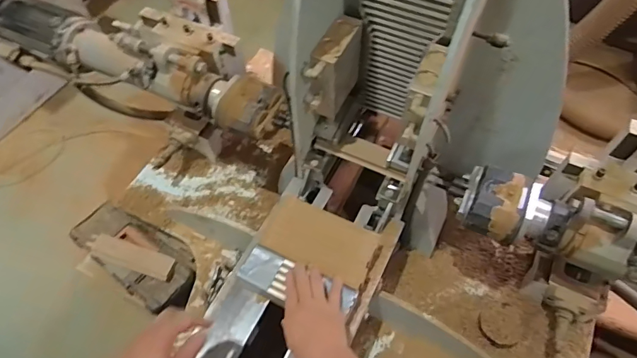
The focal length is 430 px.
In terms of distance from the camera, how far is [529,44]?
2.195ft

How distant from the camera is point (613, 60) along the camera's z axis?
206.3 centimetres

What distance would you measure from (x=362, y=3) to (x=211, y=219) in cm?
47.2

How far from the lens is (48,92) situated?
1.921 m

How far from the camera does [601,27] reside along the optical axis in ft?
5.308

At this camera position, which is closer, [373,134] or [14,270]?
[373,134]

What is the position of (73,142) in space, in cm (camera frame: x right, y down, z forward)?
(-96.4, -14.3, 170.5)

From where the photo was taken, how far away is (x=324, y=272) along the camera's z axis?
652mm

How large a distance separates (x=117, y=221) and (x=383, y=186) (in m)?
0.564

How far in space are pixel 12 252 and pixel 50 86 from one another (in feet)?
2.578

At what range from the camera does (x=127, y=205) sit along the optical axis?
97.5 cm

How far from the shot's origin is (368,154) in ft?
2.490

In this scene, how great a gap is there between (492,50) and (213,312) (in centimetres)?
61.6

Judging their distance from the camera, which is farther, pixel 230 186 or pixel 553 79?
pixel 230 186

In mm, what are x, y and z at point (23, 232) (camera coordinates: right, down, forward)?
(-1063, 194, 1558)

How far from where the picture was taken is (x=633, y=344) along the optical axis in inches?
61.23

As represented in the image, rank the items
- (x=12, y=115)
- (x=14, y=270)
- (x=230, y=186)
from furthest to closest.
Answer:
(x=12, y=115) → (x=14, y=270) → (x=230, y=186)

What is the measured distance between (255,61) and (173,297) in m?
0.735

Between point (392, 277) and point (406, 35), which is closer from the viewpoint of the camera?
point (406, 35)

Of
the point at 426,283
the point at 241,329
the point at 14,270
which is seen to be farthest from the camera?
the point at 14,270

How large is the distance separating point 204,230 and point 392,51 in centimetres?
53.1

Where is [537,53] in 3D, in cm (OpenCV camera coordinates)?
(34.1, -19.5, 67.6)

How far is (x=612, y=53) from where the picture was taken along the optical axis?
6.772 feet
